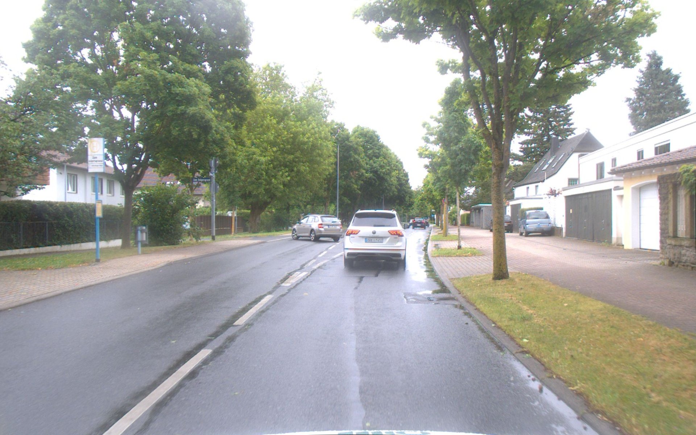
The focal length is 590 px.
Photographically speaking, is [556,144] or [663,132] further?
[556,144]

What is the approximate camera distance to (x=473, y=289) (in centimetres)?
1132

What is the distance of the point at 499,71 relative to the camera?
41.1ft

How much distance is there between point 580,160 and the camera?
55017 mm

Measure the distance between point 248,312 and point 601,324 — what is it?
495cm

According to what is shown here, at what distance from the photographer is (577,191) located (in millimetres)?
31339

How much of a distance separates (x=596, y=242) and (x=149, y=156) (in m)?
18.9

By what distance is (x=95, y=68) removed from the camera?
71.9 ft

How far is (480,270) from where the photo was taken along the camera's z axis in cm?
1544

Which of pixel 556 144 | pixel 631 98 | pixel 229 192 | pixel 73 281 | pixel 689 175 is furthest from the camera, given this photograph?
pixel 556 144

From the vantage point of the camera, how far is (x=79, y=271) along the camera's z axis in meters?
14.1

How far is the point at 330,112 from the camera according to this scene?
55587 millimetres

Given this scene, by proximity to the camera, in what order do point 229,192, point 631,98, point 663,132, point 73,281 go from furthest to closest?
point 631,98, point 229,192, point 663,132, point 73,281

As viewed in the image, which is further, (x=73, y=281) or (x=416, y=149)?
(x=416, y=149)

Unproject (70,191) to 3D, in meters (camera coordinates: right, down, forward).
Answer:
(-24.36, -1.88, 50.40)

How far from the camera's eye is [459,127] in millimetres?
24494

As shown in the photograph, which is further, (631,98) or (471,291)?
(631,98)

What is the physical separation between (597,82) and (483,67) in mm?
3340

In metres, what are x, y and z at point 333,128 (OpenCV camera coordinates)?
(-2.14, -8.70, 62.71)

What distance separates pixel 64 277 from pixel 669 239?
14.0 metres

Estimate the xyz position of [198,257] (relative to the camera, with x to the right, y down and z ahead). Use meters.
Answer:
(-5.03, 1.35, 18.93)

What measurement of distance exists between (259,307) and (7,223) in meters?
16.8

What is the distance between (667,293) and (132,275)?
36.2ft
